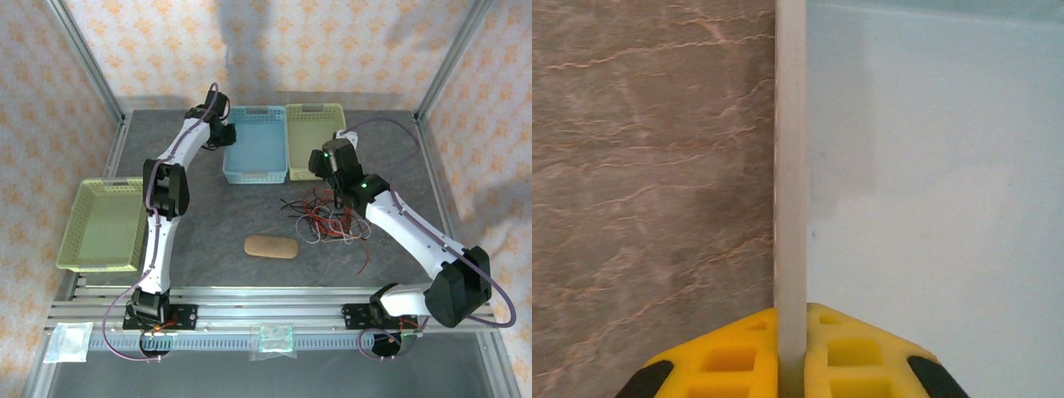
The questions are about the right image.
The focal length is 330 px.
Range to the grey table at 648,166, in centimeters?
approx. 13.4 cm
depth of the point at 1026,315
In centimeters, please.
approx. 16.6 cm
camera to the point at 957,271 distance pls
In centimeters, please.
approx. 15.9 cm
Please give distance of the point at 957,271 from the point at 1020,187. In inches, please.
approx. 2.2 in
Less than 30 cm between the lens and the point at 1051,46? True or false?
true
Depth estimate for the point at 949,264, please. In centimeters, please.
approx. 15.9 cm
